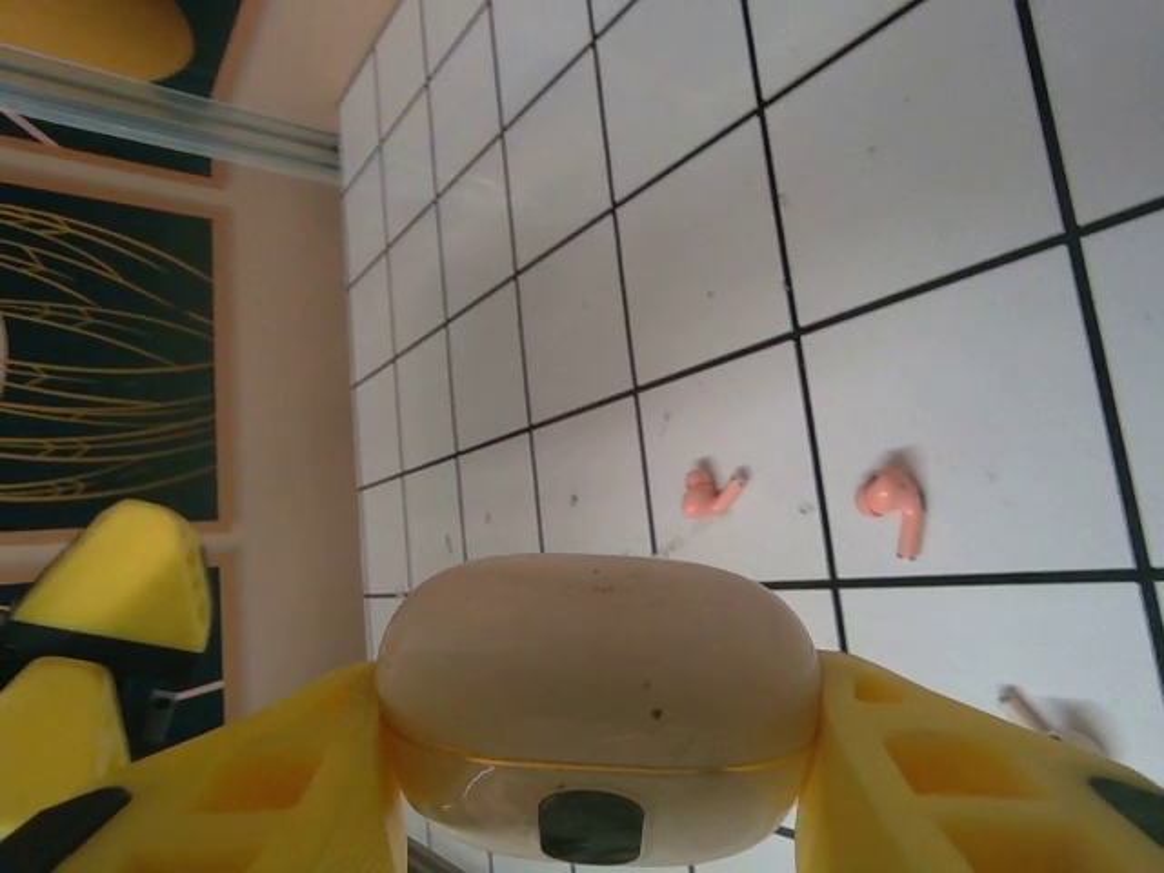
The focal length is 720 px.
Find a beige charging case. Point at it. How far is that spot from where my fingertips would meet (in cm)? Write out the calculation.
Where the fingertips would meet: at (597, 709), depth ≈ 9.3 cm
Beige charging case: at (592, 710), depth ≈ 7.5 cm
Forward = object depth - fingertip depth = 7.5 - 9.3 = -1.8 cm
Right of the fingertips ≈ -0.1 cm
Down from the fingertips ≈ -0.7 cm
Straight-line distance = √(forward² + right² + down²) = √((-1.8)² + (-0.1)² + (-0.7)²) = 1.9 cm
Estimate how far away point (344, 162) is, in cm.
72.6
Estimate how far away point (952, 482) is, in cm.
24.0
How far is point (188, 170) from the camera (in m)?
0.72
